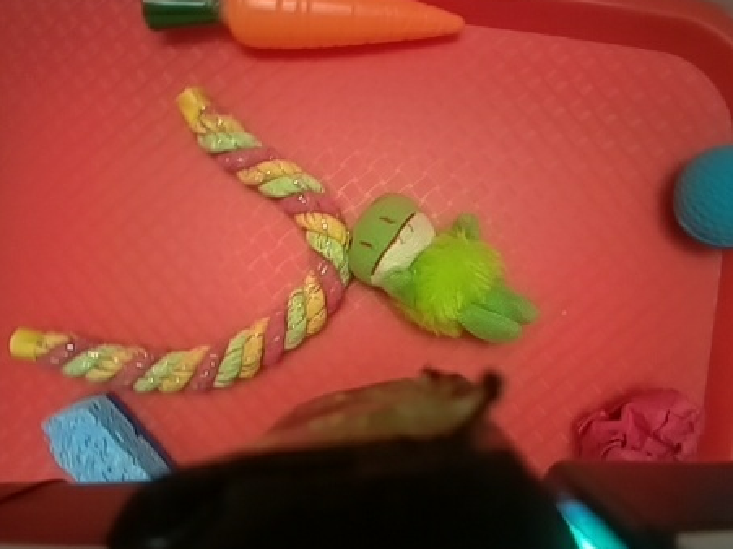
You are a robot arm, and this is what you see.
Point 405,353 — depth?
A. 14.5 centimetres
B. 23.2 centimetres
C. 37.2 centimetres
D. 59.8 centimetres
B

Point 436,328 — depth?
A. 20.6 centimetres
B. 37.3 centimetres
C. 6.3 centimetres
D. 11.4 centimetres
A

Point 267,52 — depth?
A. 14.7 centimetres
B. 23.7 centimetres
B

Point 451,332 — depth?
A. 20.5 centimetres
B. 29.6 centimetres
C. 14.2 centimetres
A

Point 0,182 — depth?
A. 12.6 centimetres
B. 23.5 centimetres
B

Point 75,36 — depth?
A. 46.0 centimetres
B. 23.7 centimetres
B

